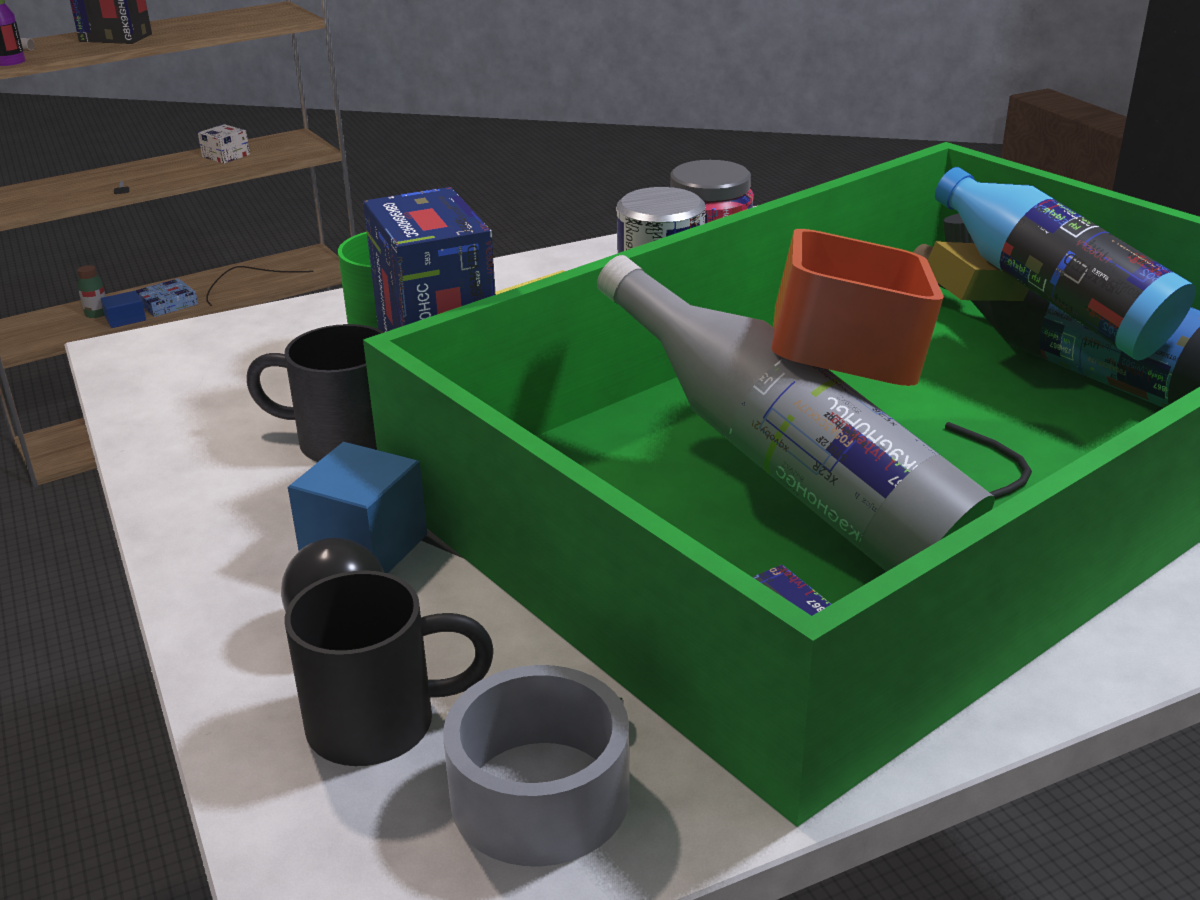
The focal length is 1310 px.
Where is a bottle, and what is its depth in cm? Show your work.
Pixel: (1071, 262)
Edge pixels: (939, 182), (1176, 329)
Span in pixels = √((1176 − 939)² + (329 − 182)²) = 279 px
True span ≈ 20.8 cm
Depth = focal length × true span ÷ span in pixels = 1310 × 20.8 ÷ 279 = 97.7 cm
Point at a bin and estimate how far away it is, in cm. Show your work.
Pixel: (856, 311)
Edge pixels: (779, 289), (934, 325)
Span in pixels = √((934 − 779)² + (325 − 289)²) = 159 px
True span ≈ 9.6 cm
Depth = focal length × true span ÷ span in pixels = 1310 × 9.6 ÷ 159 = 79.1 cm
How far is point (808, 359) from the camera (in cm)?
80.6
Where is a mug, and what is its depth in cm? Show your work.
Pixel: (376, 680)
Edge pixels: (295, 680), (492, 643)
Span in pixels = √((492 − 295)² + (680 − 643)²) = 200 px
True span ≈ 10.4 cm
Depth = focal length × true span ÷ span in pixels = 1310 × 10.4 ÷ 200 = 68.1 cm
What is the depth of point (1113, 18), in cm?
357.1
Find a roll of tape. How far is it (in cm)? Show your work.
Pixel: (542, 808)
Edge pixels: (534, 665), (538, 865)
Span in pixels = √((538 − 534)² + (865 − 665)²) = 200 px
True span ≈ 10.2 cm
Depth = focal length × true span ÷ span in pixels = 1310 × 10.2 ÷ 200 = 66.8 cm
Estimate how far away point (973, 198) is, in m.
0.992
